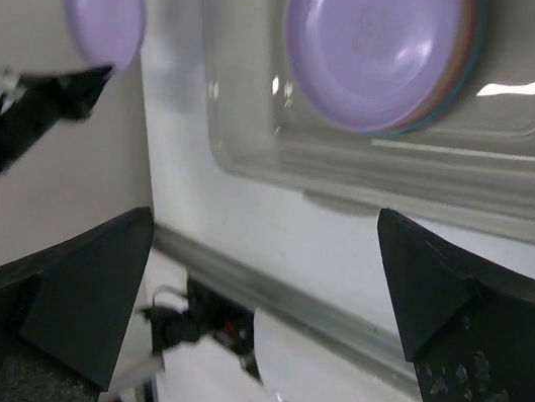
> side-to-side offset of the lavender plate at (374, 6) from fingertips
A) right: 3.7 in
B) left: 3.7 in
A
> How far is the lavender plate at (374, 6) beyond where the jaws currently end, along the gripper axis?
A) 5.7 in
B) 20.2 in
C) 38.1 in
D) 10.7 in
D
